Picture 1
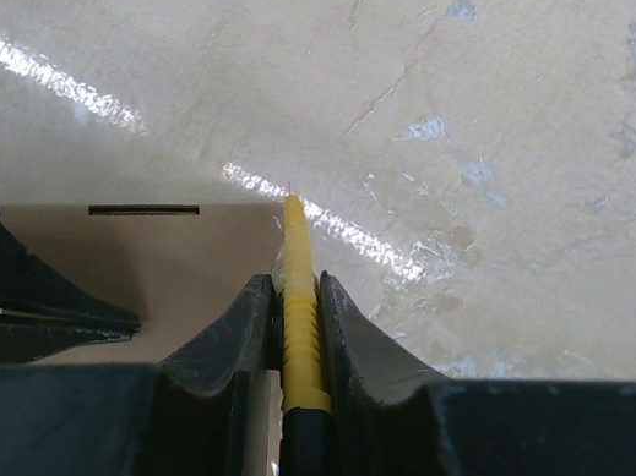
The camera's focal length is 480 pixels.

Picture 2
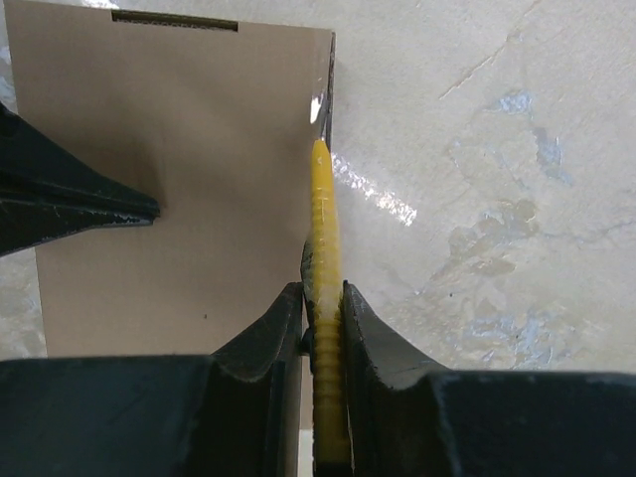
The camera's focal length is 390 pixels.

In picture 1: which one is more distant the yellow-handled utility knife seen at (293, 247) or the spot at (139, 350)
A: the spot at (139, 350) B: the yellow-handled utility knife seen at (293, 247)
A
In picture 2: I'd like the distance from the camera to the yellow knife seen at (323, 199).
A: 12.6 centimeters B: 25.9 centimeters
A
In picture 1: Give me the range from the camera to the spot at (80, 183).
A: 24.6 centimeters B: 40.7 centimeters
A
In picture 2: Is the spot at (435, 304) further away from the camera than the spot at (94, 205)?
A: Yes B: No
A
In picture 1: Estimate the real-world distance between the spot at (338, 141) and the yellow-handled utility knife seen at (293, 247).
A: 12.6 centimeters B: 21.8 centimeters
A
